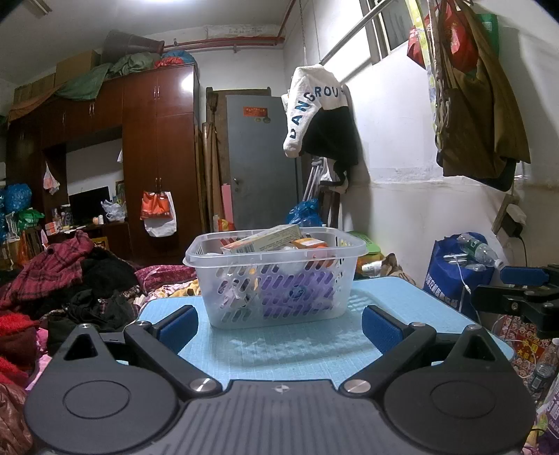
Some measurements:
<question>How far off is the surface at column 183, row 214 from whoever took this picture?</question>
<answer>About 2.44m from the camera.</answer>
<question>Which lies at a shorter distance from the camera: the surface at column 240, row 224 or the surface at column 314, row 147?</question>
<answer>The surface at column 314, row 147, I think.</answer>
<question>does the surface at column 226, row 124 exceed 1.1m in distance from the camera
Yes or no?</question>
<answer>yes</answer>
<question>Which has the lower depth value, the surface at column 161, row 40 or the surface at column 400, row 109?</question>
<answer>Pretty sure it's the surface at column 400, row 109.</answer>
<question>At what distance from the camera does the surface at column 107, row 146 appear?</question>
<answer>About 2.50m from the camera.</answer>
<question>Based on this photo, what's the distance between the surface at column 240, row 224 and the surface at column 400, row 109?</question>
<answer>About 2.15m, straight-line.</answer>
